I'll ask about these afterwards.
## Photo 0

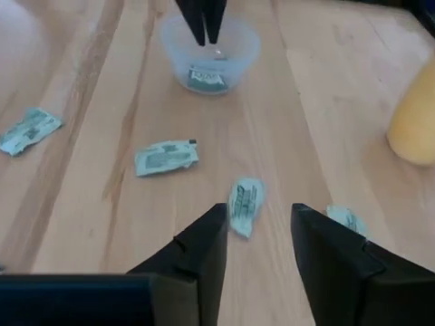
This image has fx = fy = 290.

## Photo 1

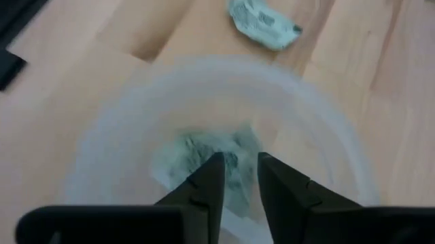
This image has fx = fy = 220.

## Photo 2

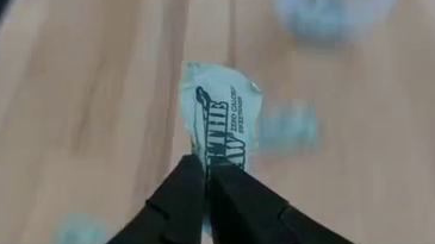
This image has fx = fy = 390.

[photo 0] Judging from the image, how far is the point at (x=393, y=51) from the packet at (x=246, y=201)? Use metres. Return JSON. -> {"answer_m": 0.405}
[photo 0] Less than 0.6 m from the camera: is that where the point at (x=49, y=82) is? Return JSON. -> {"answer": true}
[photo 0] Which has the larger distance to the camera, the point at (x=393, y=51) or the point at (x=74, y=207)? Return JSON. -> {"answer": "point at (x=393, y=51)"}
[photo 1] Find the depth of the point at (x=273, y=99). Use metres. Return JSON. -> {"answer_m": 0.144}
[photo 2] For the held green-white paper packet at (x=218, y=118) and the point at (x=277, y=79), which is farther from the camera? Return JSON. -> {"answer": "point at (x=277, y=79)"}
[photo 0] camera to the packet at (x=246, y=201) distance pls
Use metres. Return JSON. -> {"answer_m": 0.251}
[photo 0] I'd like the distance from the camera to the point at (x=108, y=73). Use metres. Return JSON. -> {"answer_m": 0.335}
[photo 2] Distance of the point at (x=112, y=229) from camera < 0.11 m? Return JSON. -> {"answer": false}
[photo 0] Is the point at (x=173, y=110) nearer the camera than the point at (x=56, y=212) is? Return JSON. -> {"answer": false}
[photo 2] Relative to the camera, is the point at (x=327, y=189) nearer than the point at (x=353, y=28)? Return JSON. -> {"answer": true}
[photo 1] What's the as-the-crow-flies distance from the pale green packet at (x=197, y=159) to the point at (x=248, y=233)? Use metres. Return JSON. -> {"answer_m": 0.050}
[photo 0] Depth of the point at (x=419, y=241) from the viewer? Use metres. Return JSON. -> {"answer_m": 0.249}
